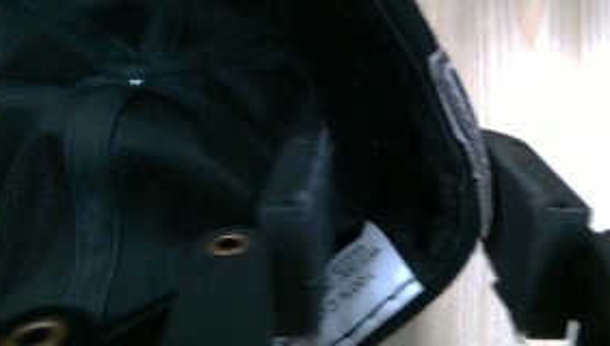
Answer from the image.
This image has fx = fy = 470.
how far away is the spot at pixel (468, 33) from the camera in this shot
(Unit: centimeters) ~16.0 cm
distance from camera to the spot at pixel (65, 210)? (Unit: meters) ~0.141 m
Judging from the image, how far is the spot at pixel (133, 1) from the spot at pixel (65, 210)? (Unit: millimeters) ~67 mm
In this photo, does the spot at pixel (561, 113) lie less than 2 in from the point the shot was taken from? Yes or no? No
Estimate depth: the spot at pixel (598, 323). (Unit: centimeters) ~6.1 cm
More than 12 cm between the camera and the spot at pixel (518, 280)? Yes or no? No
